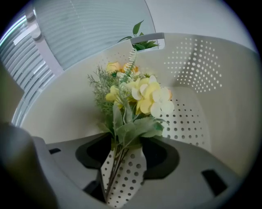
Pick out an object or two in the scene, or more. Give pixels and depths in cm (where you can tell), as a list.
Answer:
- flowers [138, 98]: 8.2 cm
- basket [196, 65]

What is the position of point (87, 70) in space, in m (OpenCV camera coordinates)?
(-0.089, -0.072, 0.107)

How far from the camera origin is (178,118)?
100 millimetres

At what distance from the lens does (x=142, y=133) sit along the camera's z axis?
0.077 meters

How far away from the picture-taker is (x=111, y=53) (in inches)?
5.11

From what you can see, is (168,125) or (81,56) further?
(81,56)

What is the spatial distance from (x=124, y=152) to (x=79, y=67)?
0.181m

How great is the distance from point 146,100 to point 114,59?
5.50 inches

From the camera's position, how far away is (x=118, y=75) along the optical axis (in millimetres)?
116

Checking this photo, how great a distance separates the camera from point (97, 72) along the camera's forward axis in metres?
0.134

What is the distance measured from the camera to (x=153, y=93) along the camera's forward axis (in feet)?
0.248

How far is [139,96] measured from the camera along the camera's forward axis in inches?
3.24

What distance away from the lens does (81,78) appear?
9.9 cm

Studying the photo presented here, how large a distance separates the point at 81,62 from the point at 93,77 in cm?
4.2

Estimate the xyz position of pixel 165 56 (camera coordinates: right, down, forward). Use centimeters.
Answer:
(8.1, -10.5, 10.3)

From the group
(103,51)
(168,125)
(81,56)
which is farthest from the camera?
(81,56)

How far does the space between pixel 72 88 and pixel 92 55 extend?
9.7 centimetres

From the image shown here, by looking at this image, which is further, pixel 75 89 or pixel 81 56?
pixel 81 56
